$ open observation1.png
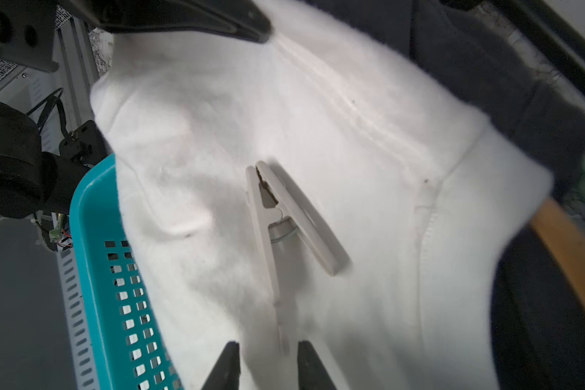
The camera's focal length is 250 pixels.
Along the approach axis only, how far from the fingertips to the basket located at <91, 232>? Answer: 108 millimeters
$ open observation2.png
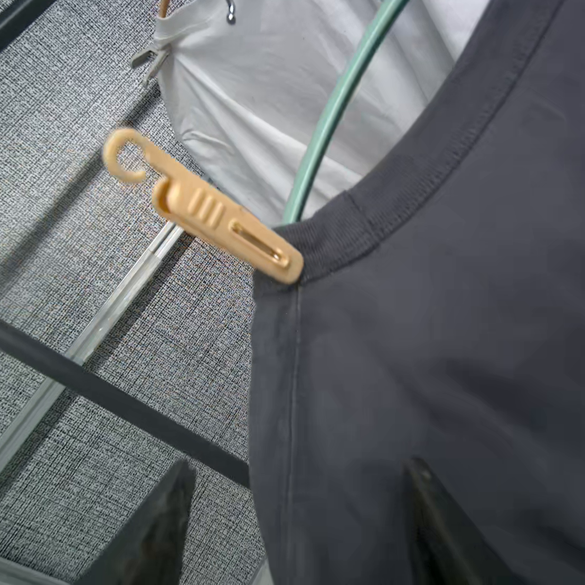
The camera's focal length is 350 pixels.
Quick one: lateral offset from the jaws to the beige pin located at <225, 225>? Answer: left by 17 millimeters
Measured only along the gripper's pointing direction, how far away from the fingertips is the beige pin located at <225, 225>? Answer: 28 millimeters
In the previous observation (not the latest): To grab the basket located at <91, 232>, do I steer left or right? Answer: left
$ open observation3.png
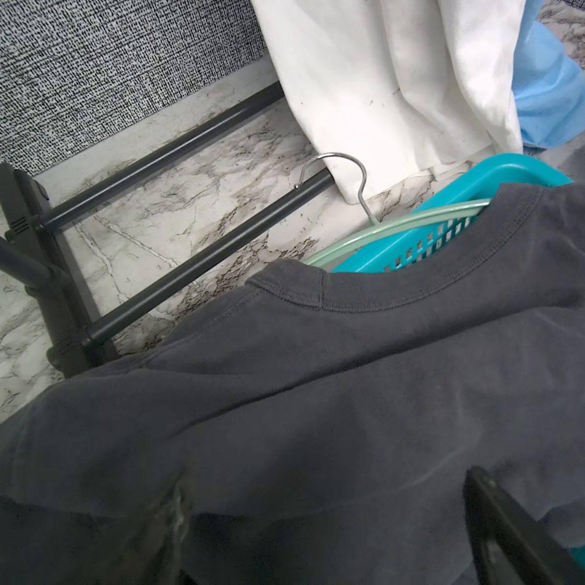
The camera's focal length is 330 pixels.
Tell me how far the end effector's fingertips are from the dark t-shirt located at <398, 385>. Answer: 80 millimeters
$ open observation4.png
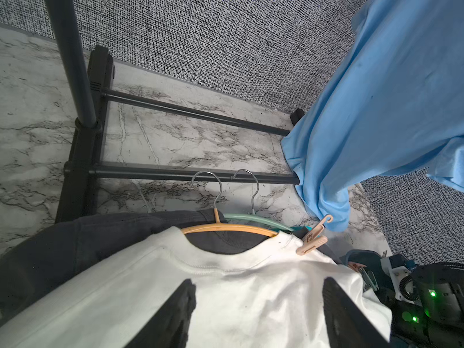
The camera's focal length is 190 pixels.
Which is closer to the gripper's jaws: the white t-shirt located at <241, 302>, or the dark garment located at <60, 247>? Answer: the white t-shirt
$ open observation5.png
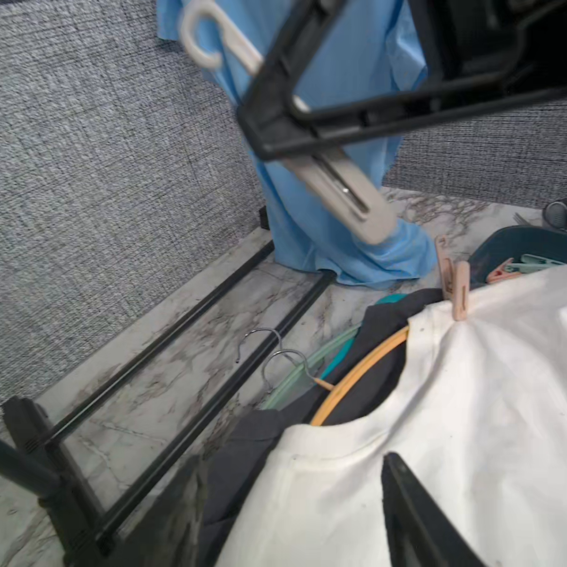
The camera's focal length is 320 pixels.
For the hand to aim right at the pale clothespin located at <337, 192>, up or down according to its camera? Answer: up
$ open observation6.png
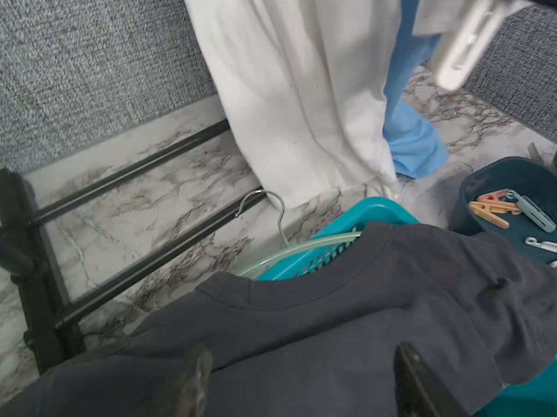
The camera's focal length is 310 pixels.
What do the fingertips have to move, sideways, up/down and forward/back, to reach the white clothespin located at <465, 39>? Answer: right by 76 millimeters, up by 79 millimeters and forward by 86 millimeters
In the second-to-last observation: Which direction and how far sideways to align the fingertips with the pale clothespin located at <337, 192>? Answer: right by 15 millimeters
